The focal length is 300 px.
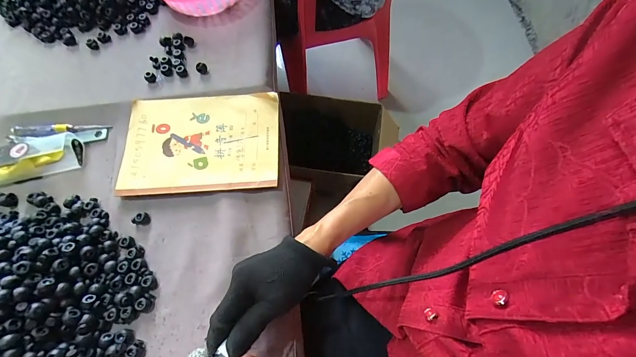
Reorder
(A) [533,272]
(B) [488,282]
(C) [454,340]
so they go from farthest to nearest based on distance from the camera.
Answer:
1. (C) [454,340]
2. (B) [488,282]
3. (A) [533,272]

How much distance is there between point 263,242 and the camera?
1.169 feet

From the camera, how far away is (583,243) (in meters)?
0.186

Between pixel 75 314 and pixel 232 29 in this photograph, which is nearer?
pixel 75 314

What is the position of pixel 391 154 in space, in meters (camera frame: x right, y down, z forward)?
(0.087, -0.029, 0.353)

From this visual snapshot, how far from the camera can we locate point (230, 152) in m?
0.400

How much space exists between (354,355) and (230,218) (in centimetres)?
23.6

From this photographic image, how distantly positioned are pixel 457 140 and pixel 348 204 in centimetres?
14.0

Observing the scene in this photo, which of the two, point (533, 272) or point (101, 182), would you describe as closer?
point (533, 272)

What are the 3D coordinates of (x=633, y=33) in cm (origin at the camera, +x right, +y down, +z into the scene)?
(18.4, -8.5, 17.3)

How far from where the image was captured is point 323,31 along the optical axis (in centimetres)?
75.6

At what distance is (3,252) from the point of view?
13.01 inches

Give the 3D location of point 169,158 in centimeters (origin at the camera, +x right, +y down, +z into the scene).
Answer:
(-20.2, -2.7, 40.2)

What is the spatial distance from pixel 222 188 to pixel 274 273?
15.4 centimetres

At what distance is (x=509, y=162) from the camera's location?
9.35 inches

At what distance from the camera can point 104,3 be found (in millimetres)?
493

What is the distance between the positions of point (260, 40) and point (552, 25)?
3.559 feet

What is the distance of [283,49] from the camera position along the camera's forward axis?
0.801m

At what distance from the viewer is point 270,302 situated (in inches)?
10.36

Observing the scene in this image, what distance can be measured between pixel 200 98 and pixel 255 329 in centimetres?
32.4

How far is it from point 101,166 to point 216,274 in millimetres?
237

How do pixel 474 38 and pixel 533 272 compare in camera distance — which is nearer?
pixel 533 272

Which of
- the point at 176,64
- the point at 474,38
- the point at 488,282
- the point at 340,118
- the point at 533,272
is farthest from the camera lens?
the point at 474,38
